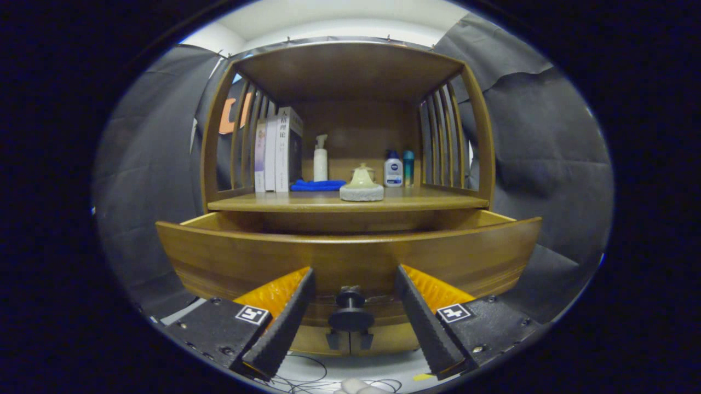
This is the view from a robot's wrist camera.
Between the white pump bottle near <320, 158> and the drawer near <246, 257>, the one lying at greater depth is the white pump bottle.
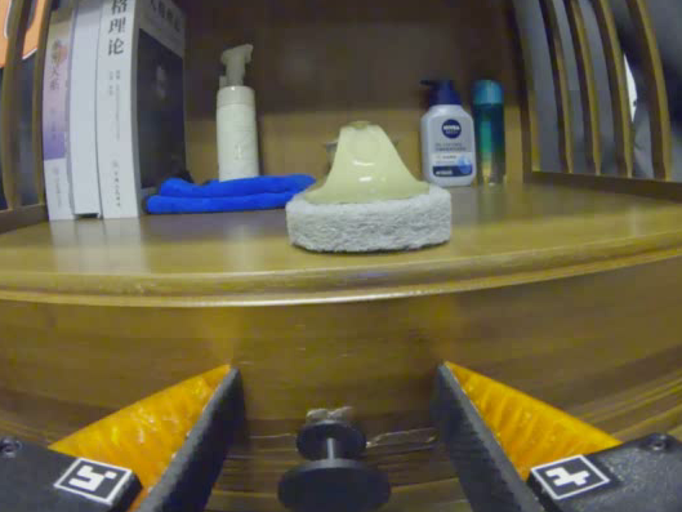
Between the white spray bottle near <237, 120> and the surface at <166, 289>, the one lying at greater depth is the white spray bottle near <237, 120>.
